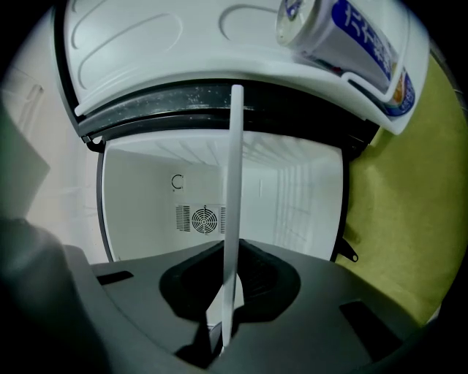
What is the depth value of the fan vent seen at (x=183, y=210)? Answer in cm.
33.7cm
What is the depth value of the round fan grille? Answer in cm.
33.8cm
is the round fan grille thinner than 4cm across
No
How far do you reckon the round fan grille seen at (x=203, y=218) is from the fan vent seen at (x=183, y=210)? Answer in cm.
7.3cm
